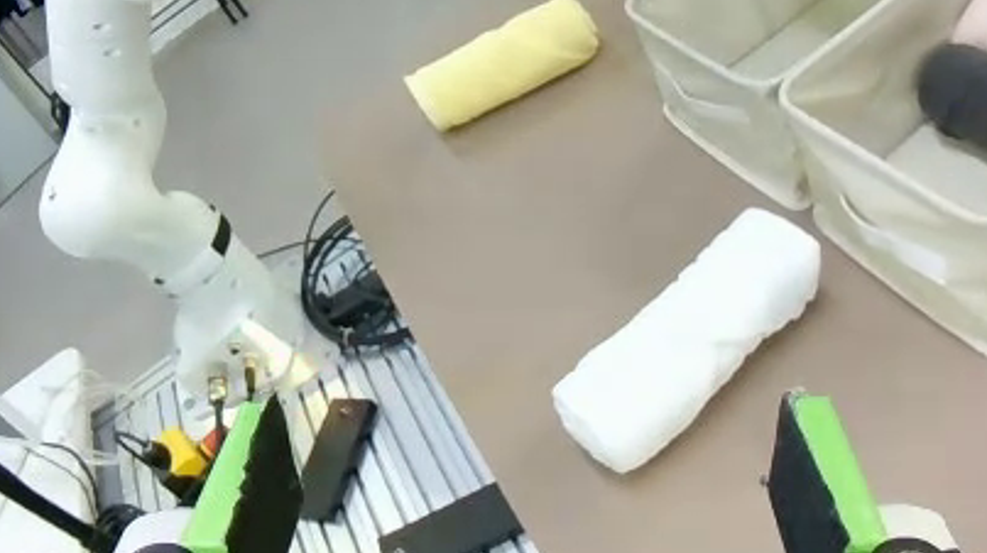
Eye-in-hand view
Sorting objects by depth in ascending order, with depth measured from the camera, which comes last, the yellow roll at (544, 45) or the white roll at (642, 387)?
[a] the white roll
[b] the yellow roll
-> [b]
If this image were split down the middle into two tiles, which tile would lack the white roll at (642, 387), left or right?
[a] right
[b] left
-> [b]
